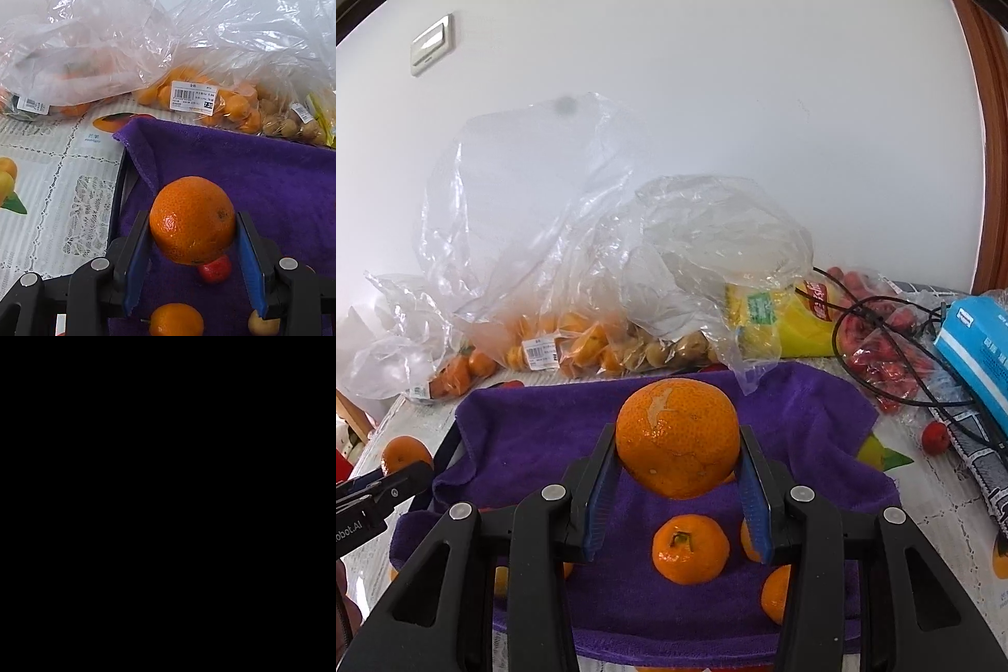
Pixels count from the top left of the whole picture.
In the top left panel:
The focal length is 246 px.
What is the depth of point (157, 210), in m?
0.104
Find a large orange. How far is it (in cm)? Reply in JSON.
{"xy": [192, 220], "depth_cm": 9.8}
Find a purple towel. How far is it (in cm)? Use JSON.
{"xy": [277, 173], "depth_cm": 26.9}
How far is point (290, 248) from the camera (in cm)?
20.2
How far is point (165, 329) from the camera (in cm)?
11.4
